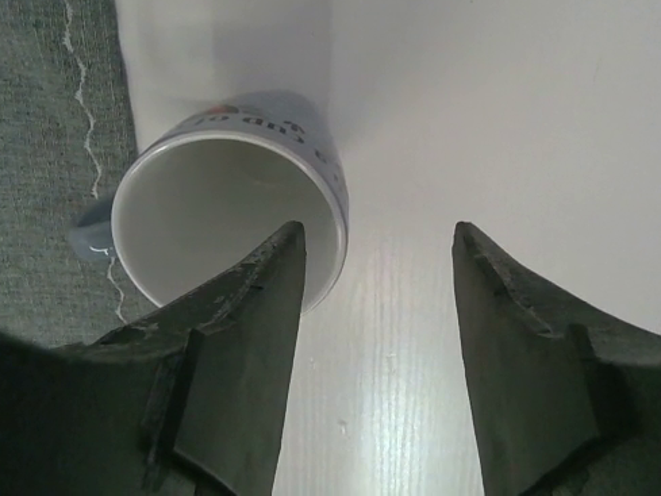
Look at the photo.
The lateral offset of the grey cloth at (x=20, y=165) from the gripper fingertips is 16.0 cm left.
